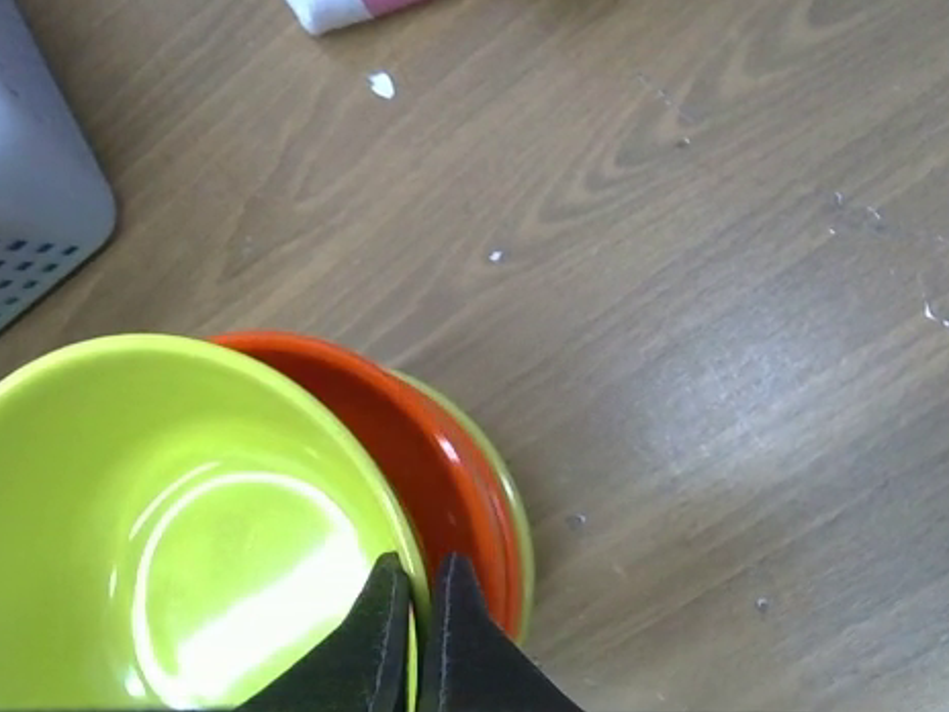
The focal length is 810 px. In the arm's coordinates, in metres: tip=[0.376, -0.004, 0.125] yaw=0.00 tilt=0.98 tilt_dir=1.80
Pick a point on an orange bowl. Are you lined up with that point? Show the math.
Orange bowl: at (440, 475)
Spot straight below the gripper: (553, 555)
Gap right in the picture ≈ -0.004 m
Gap up in the picture ≈ 0.020 m
Picture right, in the arm's axes = (cos(yaw), sin(yaw)) = (cos(0.00), sin(0.00)) = (1.000, 0.000)
Picture up, in the arm's axes = (-sin(yaw), cos(yaw)) = (0.000, 1.000)
Move = gap right · picture right + gap up · picture up = -0.004 · (1.000, 0.000) + 0.020 · (0.000, 1.000) = (-0.004, 0.020) m
New position = tip + move = (0.376, -0.004) + (-0.004, 0.020) = (0.372, 0.016) m
Length of the move = √((-0.004)² + 0.020²) = 0.02040 m
Lined up (within 0.02 m)? 0.02040 ≥ 0.02, so no
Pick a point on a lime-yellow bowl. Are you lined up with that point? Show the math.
Lime-yellow bowl: at (150, 522)
Spot straight below the gripper: (553, 555)
Gap right in the picture ≈ -0.073 m
Gap up in the picture ≈ 0.010 m
Picture right, in the arm's axes = (cos(yaw), sin(yaw)) = (cos(0.00), sin(0.00)) = (1.000, 0.000)
Picture up, in the arm's axes = (-sin(yaw), cos(yaw)) = (0.000, 1.000)
Move = gap right · picture right + gap up · picture up = -0.073 · (1.000, 0.000) + 0.010 · (0.000, 1.000) = (-0.073, 0.010) m
New position = tip + move = (0.376, -0.004) + (-0.073, 0.010) = (0.303, 0.006) m
Length of the move = √((-0.073)² + 0.010²) = 0.074 m
Lined up (within 0.02 m)? 0.074 ≥ 0.02, so no
